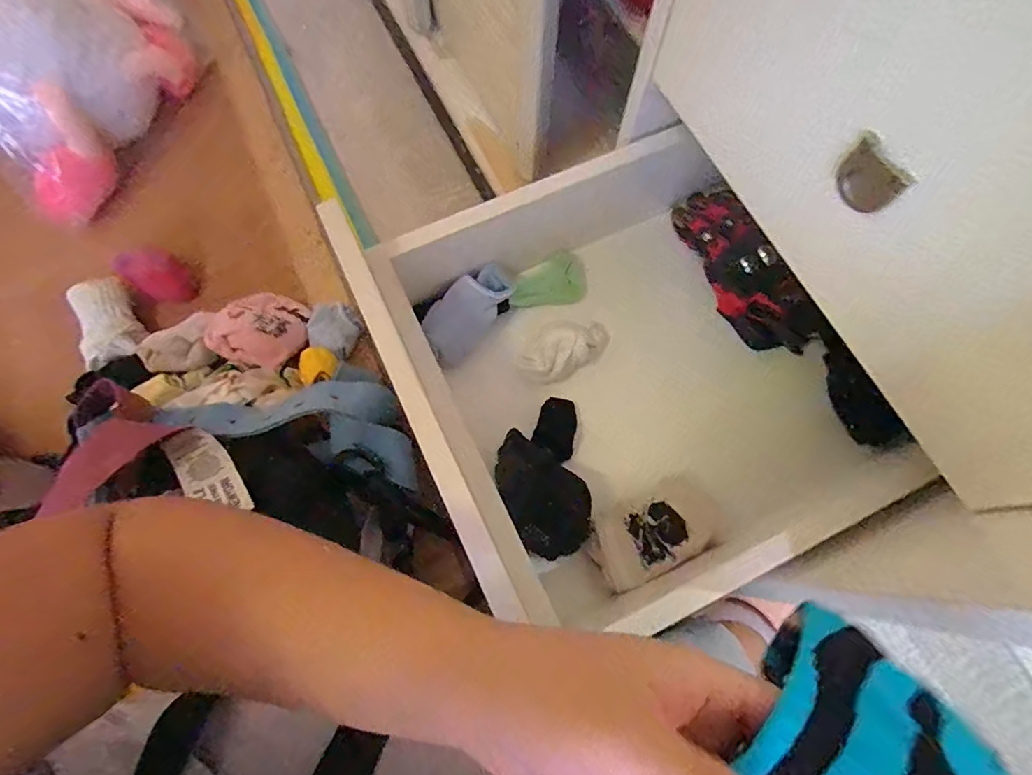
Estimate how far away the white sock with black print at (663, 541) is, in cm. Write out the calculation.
Endpoints: (595, 562), (712, 501)
Actual size ≈ 11.8 cm
Size in the image = √((712 - 595)² + (562 - 501)²) = 132 px
Focal length ≈ 510 px
Depth = focal length · actual size / size in the image = 510 · 11.8 / 132 = 45.6 cm
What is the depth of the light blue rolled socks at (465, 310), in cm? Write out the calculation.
Endpoints: (506, 273), (432, 350)
Actual size ≈ 10.9 cm
Size in the image = √((506 - 432)² + (350 - 273)²) = 107 px
Depth = focal length · actual size / size in the image = 510 · 10.9 / 107 = 52.0 cm
